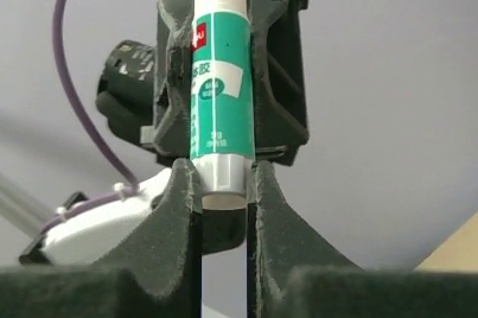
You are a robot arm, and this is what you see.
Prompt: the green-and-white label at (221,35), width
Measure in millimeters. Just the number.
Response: 18

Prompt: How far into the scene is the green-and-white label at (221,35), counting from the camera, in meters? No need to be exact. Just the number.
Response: 0.16

